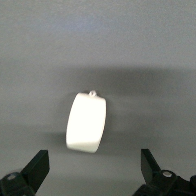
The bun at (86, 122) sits 42 millimeters from the gripper's fingertips.
